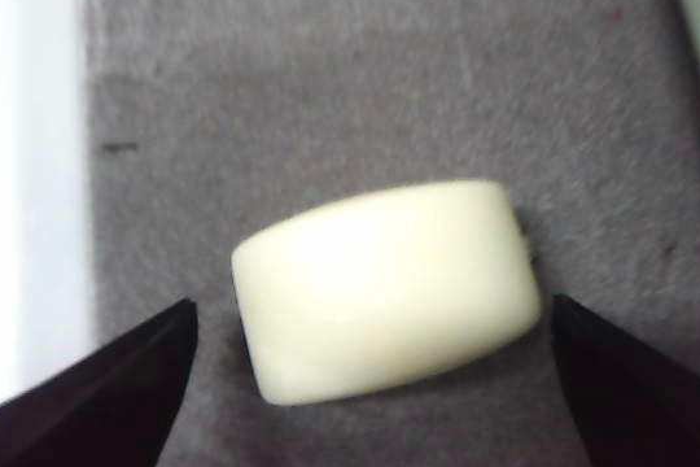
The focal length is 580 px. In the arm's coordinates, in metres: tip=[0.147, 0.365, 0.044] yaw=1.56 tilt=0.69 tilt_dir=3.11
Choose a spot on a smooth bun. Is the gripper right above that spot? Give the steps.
Smooth bun: at (384, 286)
Where the gripper would land: (379, 317)
Gap right in the picture ≈ 0.000 m
Gap up in the picture ≈ 0.004 m
Picture right, in the arm's axes = (cos(yaw), sin(yaw)) = (cos(1.56), sin(1.56)) = (0.011, 1.000)
Picture up, in the arm's axes = (-sin(yaw), cos(yaw)) = (-1.000, 0.011)
Move = gap right * picture right + gap up * picture up = 0.000 * (0.011, 1.000) + 0.004 * (-1.000, 0.011) = (-0.004, 0.000) m
Goal = tip + move = (0.147, 0.365) + (-0.004, 0.000) = (0.143, 0.365) m
Distance to move = sqrt((-0.004)^2 + 0.000^2) = 0.004 m
Lined up (within 0.02 m)? 0.004 < 0.02, so yes
